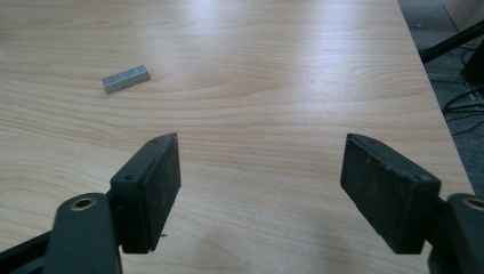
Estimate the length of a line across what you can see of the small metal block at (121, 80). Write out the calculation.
Actual span ≈ 3.5 cm
Opposite edges: (104, 87), (146, 72)
Apparent span = √((146 − 104)² + (87 − 72)²) = 45 px
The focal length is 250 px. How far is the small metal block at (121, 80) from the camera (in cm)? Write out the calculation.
Distance from the camera = focal length × actual span ÷ apparent span = 250 × 3.5 ÷ 45 = 19.4 cm
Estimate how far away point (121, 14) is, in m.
0.323
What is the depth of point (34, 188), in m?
0.145
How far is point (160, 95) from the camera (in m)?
0.194
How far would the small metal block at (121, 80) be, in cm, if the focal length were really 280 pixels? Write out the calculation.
Distance from the camera = focal length × actual span ÷ apparent span = 280 × 3.5 ÷ 45 = 21.8 cm
